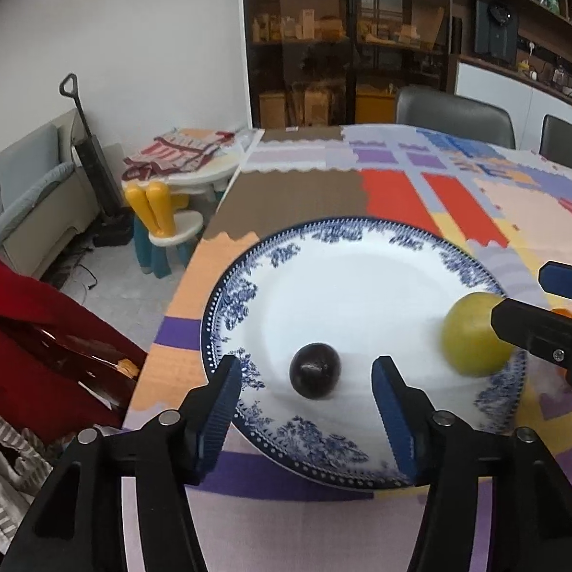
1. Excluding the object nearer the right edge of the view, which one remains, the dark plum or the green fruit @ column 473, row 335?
The dark plum
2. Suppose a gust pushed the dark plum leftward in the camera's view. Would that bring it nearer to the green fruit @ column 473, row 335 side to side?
No
